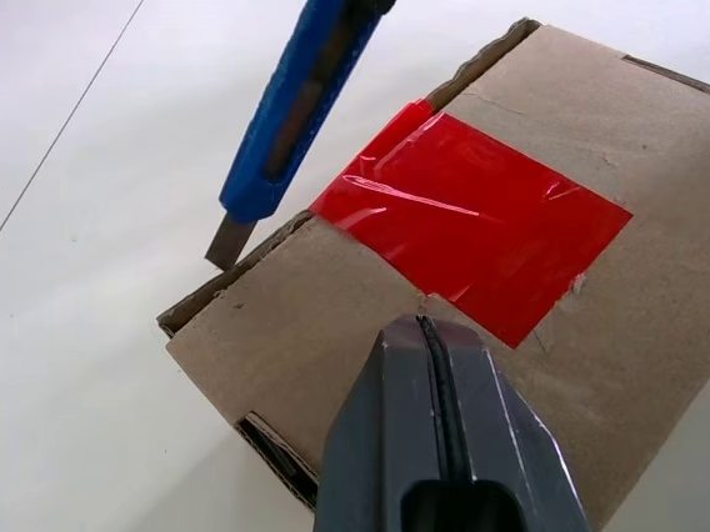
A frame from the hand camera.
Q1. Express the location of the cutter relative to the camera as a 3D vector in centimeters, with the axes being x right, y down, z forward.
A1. -2.2, -4.1, 10.6

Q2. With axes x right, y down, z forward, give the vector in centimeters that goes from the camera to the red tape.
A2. 2.1, -1.9, 11.9

